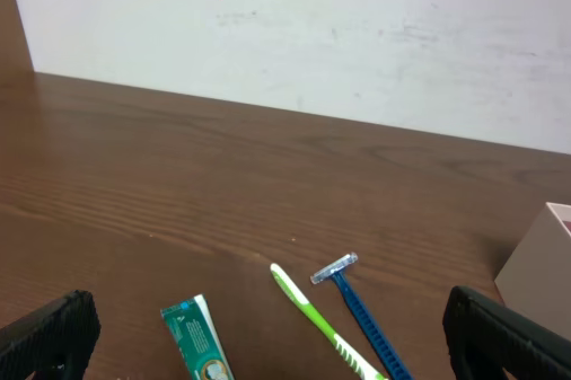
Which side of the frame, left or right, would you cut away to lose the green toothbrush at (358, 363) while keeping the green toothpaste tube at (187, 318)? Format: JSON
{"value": "right"}
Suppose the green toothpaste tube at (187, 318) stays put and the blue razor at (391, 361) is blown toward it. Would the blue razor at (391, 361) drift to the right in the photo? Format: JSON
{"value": "no"}
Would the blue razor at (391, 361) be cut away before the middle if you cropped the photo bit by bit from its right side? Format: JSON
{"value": "yes"}
